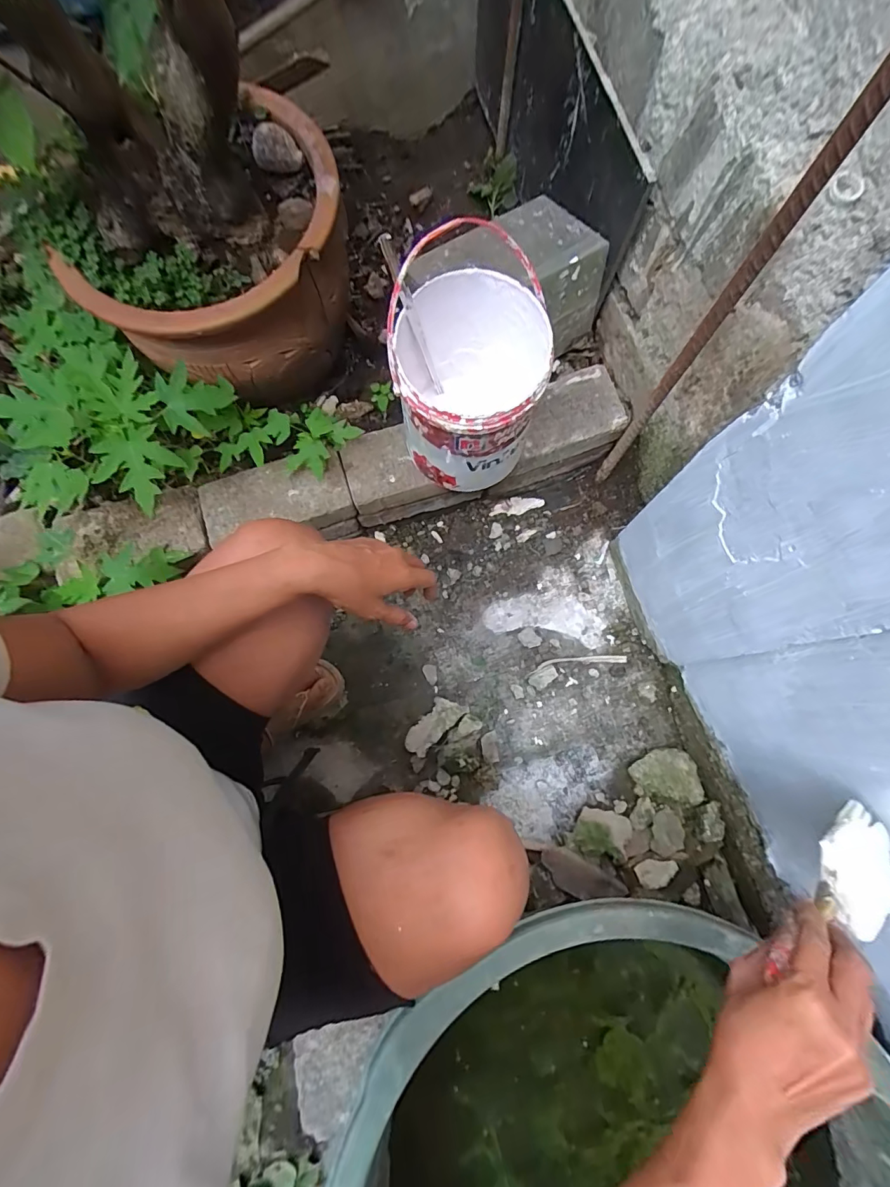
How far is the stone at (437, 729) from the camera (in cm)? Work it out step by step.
Opposite edges: (454, 702), (408, 752)
Actual size ≈ 10.5 cm
Size in the image = √((454 − 408)² + (752 − 702)²) = 68 px
Focal length ≈ 450 px
Depth = focal length × actual size / size in the image = 450 × 10.5 / 68 = 69.5 cm
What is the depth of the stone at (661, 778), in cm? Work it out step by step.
Opposite edges: (629, 777), (699, 777)
Actual size ≈ 10.5 cm
Size in the image = 699 − 629 = 70 px
Depth = focal length × actual size / size in the image = 450 × 10.5 / 70 = 67.5 cm
